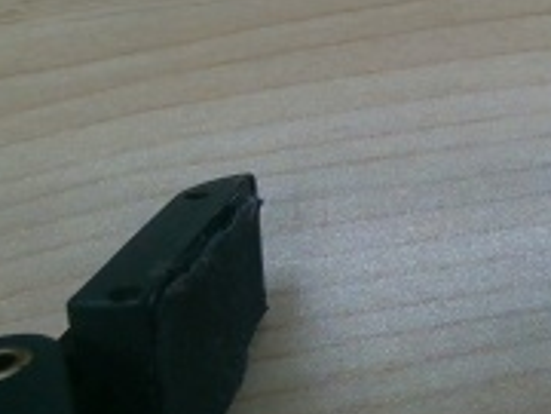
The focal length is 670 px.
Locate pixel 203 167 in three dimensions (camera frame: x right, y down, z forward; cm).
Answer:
(-1.2, -0.7, 12.3)

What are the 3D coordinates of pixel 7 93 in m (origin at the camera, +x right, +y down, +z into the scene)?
(-0.049, -0.022, 0.139)

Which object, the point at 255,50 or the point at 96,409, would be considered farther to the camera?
the point at 255,50

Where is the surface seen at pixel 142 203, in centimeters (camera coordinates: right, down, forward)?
(-2.2, -0.1, 12.2)

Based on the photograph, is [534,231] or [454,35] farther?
[454,35]

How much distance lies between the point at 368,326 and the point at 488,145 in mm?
39

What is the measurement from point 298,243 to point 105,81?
0.172 ft

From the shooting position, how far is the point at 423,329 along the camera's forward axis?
102mm

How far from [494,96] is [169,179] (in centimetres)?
6.1

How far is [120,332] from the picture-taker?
0.07 m

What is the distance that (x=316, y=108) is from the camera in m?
0.12

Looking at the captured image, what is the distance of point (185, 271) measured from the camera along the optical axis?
0.07 m

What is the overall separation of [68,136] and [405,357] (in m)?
0.07

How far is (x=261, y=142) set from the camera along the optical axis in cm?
12.3

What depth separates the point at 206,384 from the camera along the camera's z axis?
7.7 cm

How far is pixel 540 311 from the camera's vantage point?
9.9 centimetres

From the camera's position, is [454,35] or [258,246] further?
[454,35]

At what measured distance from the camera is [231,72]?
0.13m

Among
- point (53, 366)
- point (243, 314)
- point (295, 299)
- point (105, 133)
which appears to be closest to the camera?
point (53, 366)

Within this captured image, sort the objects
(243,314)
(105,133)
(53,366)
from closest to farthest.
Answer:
(53,366), (243,314), (105,133)

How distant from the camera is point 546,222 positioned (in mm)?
106

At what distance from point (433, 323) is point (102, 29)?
0.294ft

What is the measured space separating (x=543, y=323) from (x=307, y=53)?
68mm
